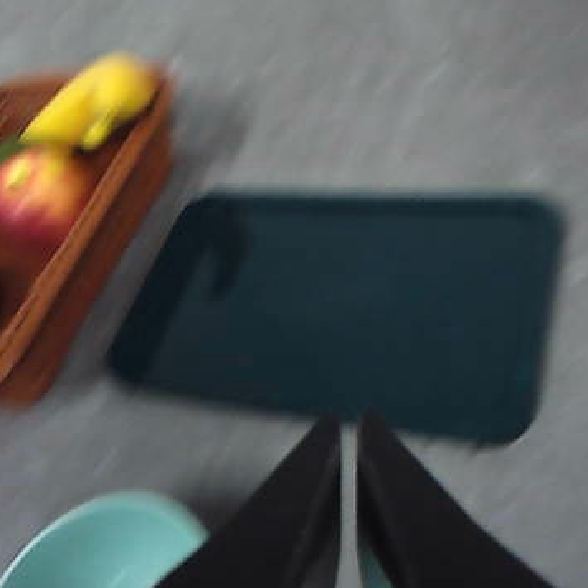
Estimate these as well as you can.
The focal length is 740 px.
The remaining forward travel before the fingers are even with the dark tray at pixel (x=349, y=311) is 0.30 metres.
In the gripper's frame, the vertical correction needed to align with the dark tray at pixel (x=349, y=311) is 0.12 metres down.
